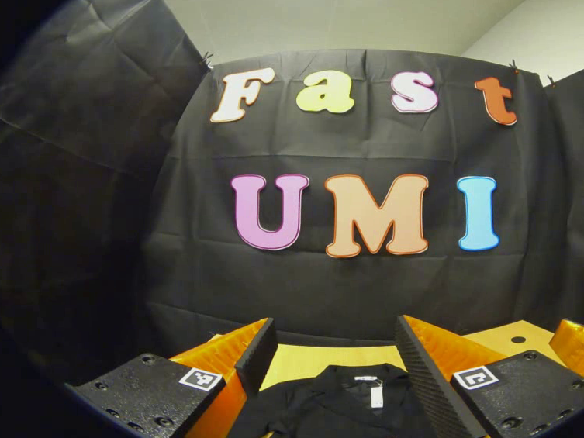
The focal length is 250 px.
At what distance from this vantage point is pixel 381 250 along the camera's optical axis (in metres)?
0.72

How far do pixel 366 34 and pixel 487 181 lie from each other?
1741 millimetres

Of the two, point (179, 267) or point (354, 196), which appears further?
point (179, 267)

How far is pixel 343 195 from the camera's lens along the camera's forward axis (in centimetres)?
74.3

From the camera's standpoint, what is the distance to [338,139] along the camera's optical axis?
2.541 feet

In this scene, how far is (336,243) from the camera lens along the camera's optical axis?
2.473ft

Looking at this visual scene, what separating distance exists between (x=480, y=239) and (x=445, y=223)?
5.62 inches

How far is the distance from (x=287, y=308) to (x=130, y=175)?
2.488 ft

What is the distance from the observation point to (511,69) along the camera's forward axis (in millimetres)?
526

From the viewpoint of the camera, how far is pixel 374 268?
0.72 meters

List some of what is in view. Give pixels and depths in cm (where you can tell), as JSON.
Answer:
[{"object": "wooden desk", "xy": [306, 360], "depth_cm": 57.1}, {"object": "black garment", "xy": [337, 424]}]

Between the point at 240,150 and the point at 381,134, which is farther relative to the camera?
the point at 240,150

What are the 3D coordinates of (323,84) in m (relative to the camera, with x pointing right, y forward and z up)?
(0.098, 0.809, 0.589)

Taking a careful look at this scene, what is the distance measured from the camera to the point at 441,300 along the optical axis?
0.65 metres

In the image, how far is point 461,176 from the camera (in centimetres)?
63.6

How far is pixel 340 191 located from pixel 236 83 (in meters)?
0.72

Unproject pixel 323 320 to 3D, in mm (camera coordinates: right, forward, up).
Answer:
(94, 768, -395)
